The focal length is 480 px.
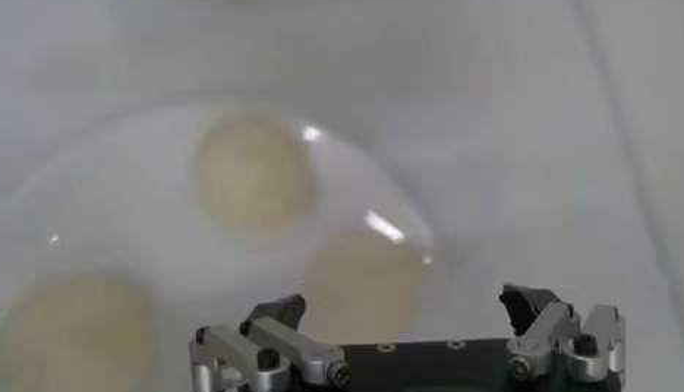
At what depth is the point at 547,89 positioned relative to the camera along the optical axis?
478 mm

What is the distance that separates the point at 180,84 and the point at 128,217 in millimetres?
110

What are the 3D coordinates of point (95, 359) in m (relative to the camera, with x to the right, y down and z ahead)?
(-0.152, 0.101, 0.311)

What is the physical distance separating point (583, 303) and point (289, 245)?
272mm

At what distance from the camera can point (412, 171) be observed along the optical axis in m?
0.409

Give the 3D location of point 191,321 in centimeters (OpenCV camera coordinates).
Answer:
(-10.0, 8.3, 33.1)

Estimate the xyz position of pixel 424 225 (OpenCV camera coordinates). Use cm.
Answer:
(6.7, 2.4, 38.7)

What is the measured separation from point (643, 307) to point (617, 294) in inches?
1.26

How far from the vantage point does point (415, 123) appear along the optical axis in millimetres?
424

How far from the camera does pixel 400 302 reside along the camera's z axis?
0.370 m

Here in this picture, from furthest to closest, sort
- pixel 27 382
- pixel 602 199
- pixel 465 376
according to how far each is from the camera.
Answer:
pixel 602 199, pixel 27 382, pixel 465 376

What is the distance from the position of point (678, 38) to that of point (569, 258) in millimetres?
306

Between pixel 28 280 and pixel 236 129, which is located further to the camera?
pixel 236 129

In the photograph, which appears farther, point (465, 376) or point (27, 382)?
point (27, 382)

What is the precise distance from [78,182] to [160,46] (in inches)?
4.86

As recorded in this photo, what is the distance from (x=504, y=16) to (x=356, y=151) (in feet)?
0.796

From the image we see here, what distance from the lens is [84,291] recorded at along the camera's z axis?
0.318m

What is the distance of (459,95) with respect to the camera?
0.445m

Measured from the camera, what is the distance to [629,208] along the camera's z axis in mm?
466

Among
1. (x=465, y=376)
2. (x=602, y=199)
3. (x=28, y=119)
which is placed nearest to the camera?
(x=465, y=376)

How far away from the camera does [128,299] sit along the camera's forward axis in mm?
324

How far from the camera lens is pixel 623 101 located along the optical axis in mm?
495

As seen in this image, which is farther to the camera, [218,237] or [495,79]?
[495,79]
